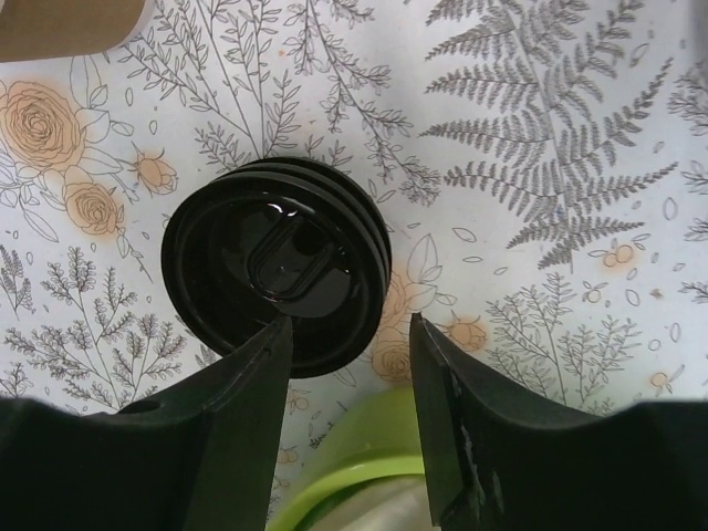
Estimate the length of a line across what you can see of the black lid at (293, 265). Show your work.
Physical size ≈ 8.6 cm
Opposite edges: (167, 227), (384, 293)
Size in pixels = √((384 - 167)² + (293 - 227)²) = 227 px
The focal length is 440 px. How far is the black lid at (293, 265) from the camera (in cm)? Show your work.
Depth = focal length × physical size / size in pixels = 440 × 8.6 / 227 = 16.7 cm
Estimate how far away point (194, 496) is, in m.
0.062
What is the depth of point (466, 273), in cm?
21.3
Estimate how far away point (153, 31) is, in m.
0.180
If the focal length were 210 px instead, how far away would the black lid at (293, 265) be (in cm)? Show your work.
Depth = focal length × physical size / size in pixels = 210 × 8.6 / 227 = 8.0 cm
